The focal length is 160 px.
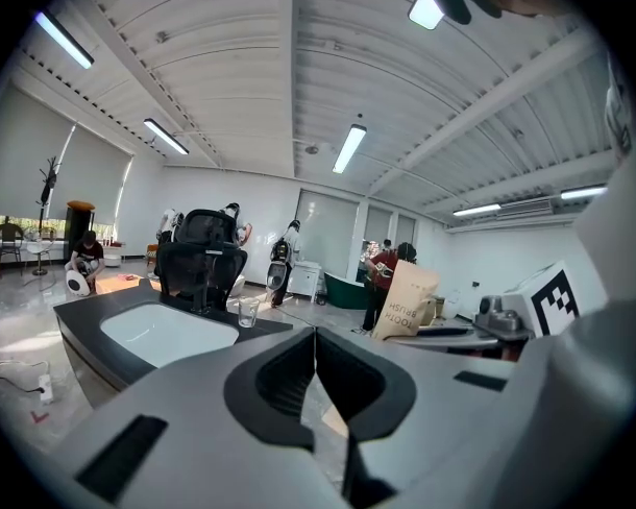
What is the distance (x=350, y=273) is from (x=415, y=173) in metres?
2.644

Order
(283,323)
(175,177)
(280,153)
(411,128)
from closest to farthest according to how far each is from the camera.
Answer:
(283,323)
(411,128)
(280,153)
(175,177)

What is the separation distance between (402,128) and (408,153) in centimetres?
55.4

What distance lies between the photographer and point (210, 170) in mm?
3226

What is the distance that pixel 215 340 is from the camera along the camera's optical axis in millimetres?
409

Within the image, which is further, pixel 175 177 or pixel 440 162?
pixel 175 177

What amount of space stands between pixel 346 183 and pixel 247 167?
2.413 metres

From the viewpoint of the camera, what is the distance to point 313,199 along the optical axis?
12.410 feet

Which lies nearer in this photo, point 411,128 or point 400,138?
point 411,128

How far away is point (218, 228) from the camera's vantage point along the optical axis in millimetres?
708

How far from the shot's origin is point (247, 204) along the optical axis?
3434 millimetres

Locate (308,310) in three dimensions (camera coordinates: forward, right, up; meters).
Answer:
(2.778, -0.179, -1.021)

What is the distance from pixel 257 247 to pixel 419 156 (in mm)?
3573

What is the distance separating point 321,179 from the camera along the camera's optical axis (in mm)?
3488

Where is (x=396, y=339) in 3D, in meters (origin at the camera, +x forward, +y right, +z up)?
(0.131, 0.075, -0.081)

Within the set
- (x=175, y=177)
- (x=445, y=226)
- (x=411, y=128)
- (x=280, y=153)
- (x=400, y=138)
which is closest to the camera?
(x=411, y=128)

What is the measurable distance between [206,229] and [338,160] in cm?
218.2

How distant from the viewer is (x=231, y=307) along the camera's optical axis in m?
2.214

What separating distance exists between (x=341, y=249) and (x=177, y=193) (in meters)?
4.522

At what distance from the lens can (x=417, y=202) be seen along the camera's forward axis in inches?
145.61

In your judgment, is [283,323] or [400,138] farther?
[400,138]

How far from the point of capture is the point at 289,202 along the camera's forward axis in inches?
142.33

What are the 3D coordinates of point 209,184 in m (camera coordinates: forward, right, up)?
(3.240, -2.706, 1.748)
